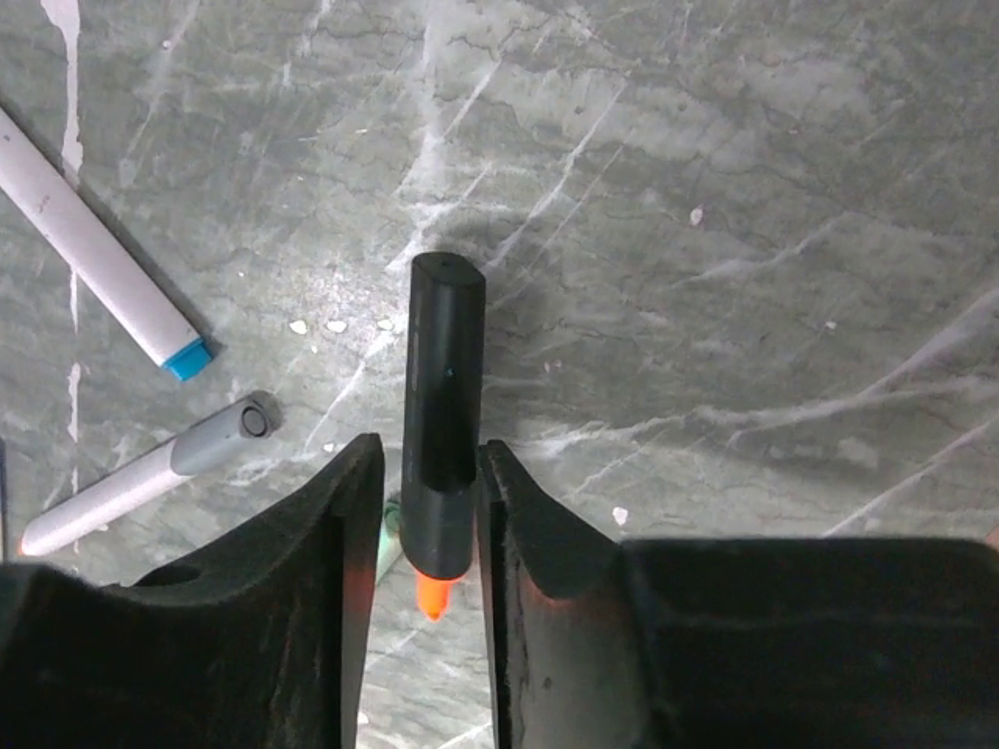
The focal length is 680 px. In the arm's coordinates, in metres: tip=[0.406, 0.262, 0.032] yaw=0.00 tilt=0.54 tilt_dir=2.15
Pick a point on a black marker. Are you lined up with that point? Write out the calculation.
Black marker: pixel (444, 375)
Where the gripper would land: (429, 456)
Error right in the picture ~ 0.004 m
Error up in the picture ~ 0.020 m
Picture right, in the arm's axes = (cos(yaw), sin(yaw)) = (cos(0.00), sin(0.00)) = (1.000, 0.000)
Picture up, in the arm's axes = (-sin(yaw), cos(yaw)) = (0.000, 1.000)
Move = error right * picture right + error up * picture up = 0.004 * (1.000, 0.000) + 0.020 * (0.000, 1.000) = (0.004, 0.020) m
Target = tip + move = (0.406, 0.262) + (0.004, 0.020) = (0.410, 0.282) m
Length of the move = sqrt(0.004**2 + 0.020**2) = 0.02040 m
Lined up (within 0.02 m)? 0.02040 >= 0.02, so no
